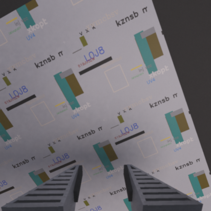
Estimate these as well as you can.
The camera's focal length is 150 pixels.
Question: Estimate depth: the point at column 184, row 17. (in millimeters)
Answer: Approximately 107 millimeters.

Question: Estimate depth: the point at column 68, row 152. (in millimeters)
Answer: Approximately 136 millimeters.

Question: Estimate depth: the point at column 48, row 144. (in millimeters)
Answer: Approximately 133 millimeters.

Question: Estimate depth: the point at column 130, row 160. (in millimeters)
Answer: Approximately 139 millimeters.

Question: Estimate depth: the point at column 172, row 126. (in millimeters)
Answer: Approximately 130 millimeters.

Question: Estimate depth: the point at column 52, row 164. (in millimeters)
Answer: Approximately 139 millimeters.

